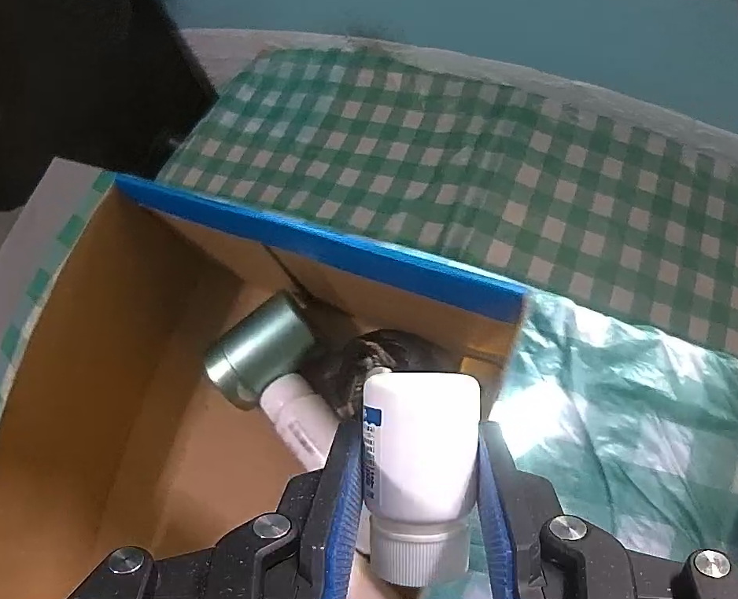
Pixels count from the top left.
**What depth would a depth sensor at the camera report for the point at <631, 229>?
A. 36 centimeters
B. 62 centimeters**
B

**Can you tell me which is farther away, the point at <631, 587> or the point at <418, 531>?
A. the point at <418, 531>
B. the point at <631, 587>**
A

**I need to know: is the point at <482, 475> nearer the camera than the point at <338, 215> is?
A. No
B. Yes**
B

